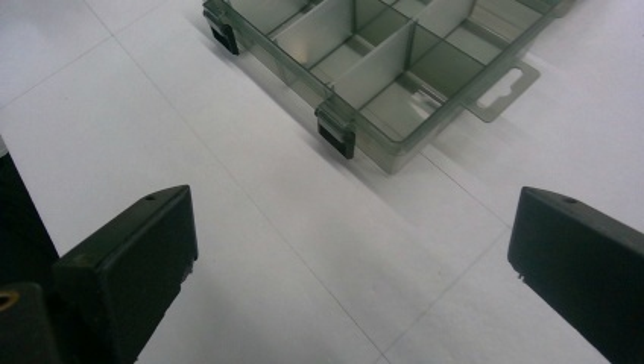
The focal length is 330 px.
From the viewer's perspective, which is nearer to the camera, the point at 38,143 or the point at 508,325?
the point at 508,325

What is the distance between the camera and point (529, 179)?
181 millimetres

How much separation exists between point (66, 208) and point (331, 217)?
169 mm

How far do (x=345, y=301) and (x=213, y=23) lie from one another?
0.637 ft

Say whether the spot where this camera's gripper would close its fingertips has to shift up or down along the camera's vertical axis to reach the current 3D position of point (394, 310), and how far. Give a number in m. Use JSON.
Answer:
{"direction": "down", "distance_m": 0.058}

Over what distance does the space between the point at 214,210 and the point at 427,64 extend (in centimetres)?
15.3

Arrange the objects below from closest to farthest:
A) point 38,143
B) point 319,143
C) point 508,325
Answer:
point 508,325 → point 319,143 → point 38,143

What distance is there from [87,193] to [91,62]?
113 millimetres

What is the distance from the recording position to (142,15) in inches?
10.60

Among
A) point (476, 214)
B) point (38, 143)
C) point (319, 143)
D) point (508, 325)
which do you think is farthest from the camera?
point (38, 143)

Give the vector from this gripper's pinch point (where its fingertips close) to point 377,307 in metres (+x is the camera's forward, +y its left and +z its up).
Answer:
(0.053, -0.019, -0.057)

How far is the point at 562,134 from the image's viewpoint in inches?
7.44

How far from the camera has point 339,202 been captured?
0.620ft

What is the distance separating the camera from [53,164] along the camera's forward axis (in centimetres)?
22.2

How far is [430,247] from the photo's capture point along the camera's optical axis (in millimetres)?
173

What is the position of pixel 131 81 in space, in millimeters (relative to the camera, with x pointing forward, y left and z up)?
(243, 141, 75)

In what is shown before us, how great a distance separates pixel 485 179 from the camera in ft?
0.603

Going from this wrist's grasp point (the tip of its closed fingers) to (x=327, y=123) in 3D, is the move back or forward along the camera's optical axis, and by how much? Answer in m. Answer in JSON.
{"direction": "forward", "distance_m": 0.065}

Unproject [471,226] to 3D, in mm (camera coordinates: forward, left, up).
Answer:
(175, -80, -24)

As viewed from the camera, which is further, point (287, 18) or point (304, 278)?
point (287, 18)

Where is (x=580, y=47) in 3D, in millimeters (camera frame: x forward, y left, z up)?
(210, -166, 86)

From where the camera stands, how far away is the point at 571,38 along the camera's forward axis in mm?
213

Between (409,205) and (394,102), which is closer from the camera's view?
(409,205)

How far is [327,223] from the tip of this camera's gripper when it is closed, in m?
0.075

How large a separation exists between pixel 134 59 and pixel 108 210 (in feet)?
0.398

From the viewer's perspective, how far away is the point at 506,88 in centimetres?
20.2

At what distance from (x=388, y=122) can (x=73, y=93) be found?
232 mm
